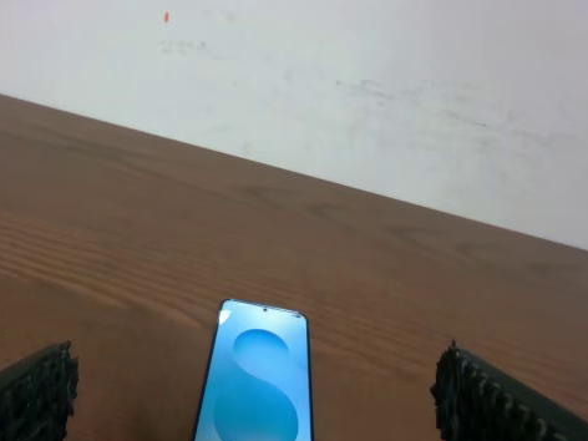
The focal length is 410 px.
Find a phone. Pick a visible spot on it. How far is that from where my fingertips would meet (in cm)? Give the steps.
Where the fingertips would meet: pixel (255, 368), depth ≈ 9.5 cm
Phone: pixel (254, 406), depth ≈ 26.3 cm
Forward = object depth - fingertip depth = 26.3 - 9.5 = 16.8 cm
Right of the fingertips ≈ -0.2 cm
Down from the fingertips ≈ 8.5 cm
Total distance = √(forward² + right² + down²) = √(16.8² + (-0.2)² + 8.5²) = 18.8 cm
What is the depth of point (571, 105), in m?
0.532
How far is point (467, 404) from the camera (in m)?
0.082
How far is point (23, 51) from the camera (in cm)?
56.6
